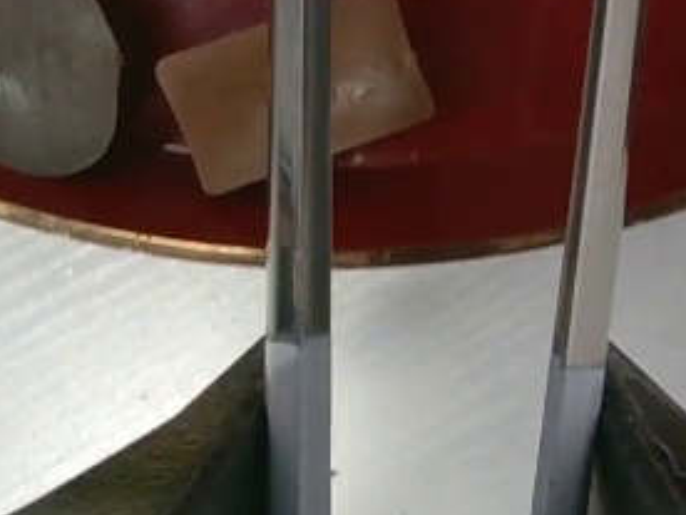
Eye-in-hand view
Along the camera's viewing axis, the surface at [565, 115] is 16.8 centimetres out.
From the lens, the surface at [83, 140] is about 15.9 centimetres away.
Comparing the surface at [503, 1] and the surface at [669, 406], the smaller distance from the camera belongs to the surface at [669, 406].
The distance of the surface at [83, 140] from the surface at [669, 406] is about 9.3 centimetres.
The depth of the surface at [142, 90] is 17.0 centimetres.
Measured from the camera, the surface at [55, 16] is 15.4 centimetres away.
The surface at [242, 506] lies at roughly 9.9 centimetres from the camera.
